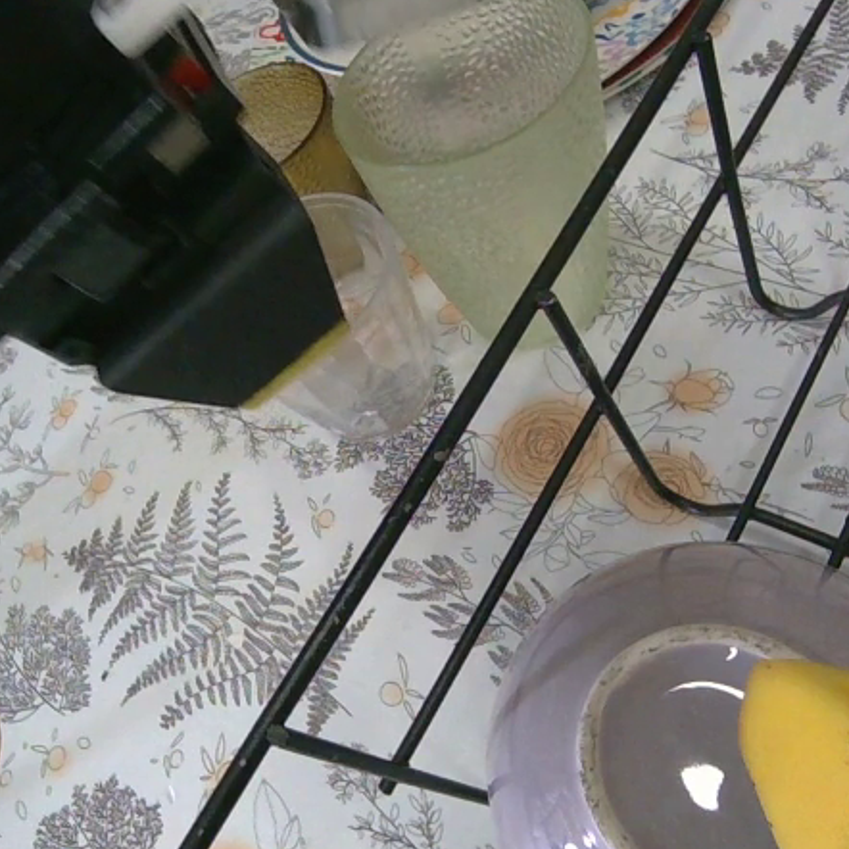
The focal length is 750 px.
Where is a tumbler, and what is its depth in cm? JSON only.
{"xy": [479, 139], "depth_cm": 20.6}
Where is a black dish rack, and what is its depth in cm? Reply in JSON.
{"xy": [485, 373], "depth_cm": 16.5}
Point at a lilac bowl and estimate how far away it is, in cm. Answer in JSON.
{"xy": [700, 727], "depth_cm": 14.1}
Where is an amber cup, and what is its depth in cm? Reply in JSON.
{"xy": [287, 112], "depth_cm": 30.5}
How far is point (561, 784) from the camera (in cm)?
14.8
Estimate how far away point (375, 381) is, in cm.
27.1
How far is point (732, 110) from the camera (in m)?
0.314
